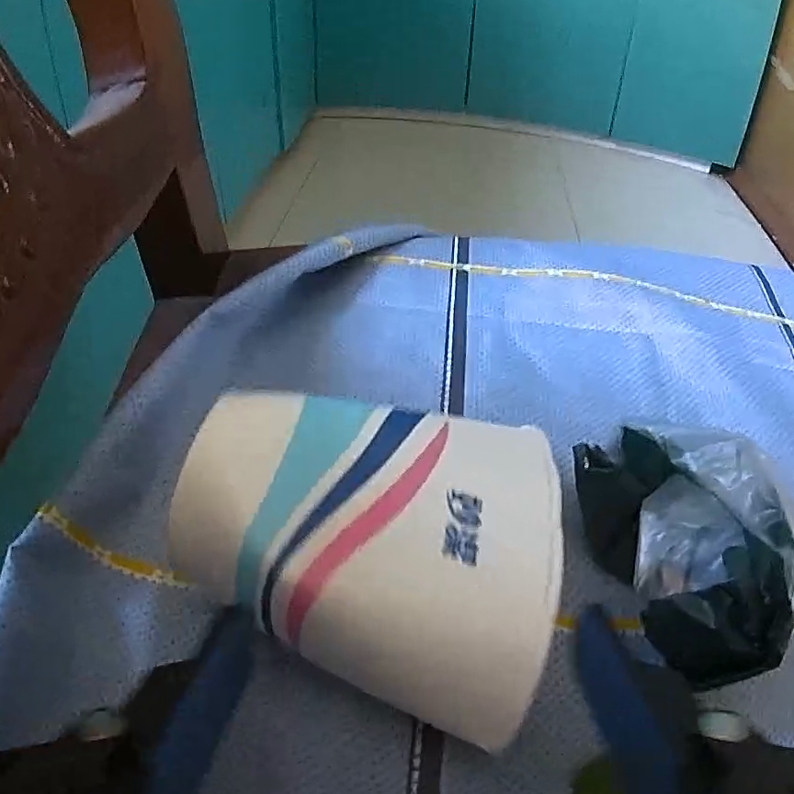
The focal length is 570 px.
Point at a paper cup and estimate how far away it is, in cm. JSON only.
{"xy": [378, 564], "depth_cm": 10.9}
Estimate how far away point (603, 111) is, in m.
1.31
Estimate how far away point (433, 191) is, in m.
1.14
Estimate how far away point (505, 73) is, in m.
1.25
